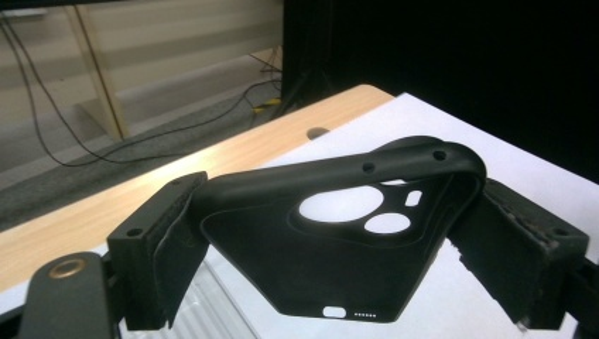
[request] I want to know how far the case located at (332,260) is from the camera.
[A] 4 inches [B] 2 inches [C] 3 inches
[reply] A
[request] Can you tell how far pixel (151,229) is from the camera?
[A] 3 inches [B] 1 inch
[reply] A
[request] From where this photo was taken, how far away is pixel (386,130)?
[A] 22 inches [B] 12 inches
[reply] A
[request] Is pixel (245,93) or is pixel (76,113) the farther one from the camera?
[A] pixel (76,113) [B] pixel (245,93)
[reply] B
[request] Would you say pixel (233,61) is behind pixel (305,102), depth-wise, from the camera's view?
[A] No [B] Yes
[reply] B
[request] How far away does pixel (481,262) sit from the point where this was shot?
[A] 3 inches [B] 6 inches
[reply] A
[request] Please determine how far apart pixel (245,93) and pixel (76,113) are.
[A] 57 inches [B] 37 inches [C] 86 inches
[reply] B
